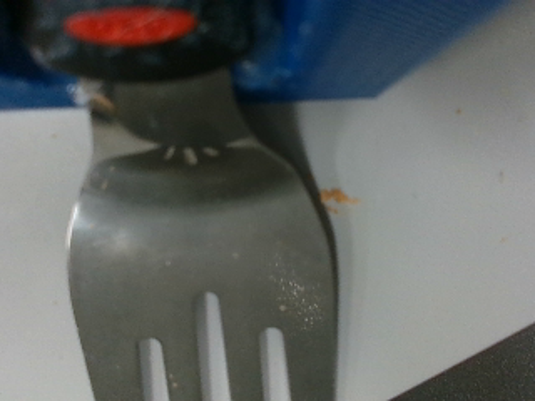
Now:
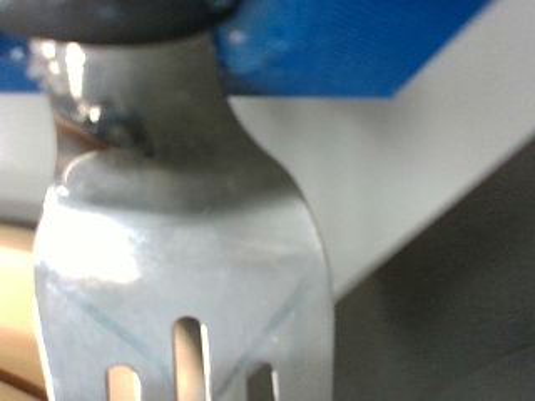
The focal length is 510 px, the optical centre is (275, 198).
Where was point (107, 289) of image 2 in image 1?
moved
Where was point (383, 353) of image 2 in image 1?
out of view
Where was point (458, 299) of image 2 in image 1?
out of view
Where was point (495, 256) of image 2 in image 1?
out of view
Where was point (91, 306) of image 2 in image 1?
moved
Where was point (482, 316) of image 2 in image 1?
out of view
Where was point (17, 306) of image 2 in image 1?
out of view
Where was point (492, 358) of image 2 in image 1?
out of view
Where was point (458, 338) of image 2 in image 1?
out of view
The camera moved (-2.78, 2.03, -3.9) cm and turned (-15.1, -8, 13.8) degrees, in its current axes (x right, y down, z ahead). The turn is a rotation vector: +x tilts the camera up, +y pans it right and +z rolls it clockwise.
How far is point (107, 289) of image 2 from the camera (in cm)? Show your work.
Same point in image 1: it moved, so can't triangulate
Depth ~ 7.7 cm
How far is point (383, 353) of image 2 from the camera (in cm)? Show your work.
Same point in image 1: out of view, so can't triangulate
Depth ~ 34.7 cm
